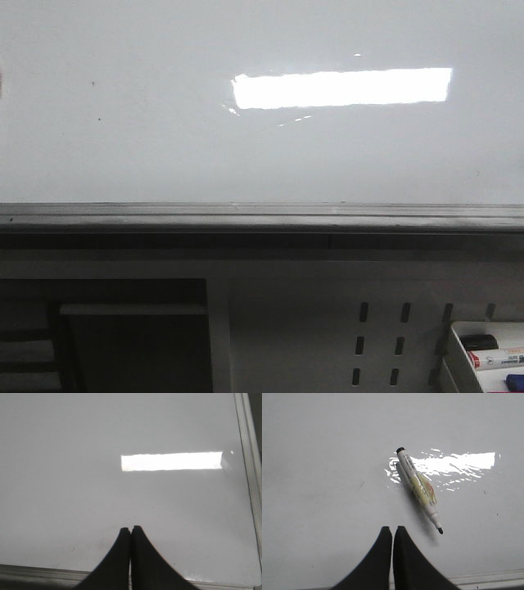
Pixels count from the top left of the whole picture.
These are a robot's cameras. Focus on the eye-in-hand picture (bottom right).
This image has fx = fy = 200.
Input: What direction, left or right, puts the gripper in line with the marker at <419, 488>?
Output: right
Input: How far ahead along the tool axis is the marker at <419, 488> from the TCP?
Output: 15.3 centimetres
